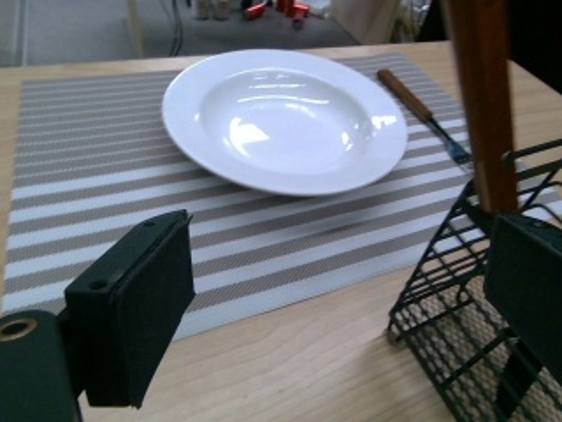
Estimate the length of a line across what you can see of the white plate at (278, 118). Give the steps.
Physical size ≈ 20.5 cm
Edges: (163, 98), (404, 146)
Apparent size = sqrt((404 - 163)^2 + (146 - 98)^2) = 246 px
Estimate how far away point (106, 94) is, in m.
0.368
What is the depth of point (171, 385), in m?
0.204
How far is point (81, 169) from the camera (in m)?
0.298
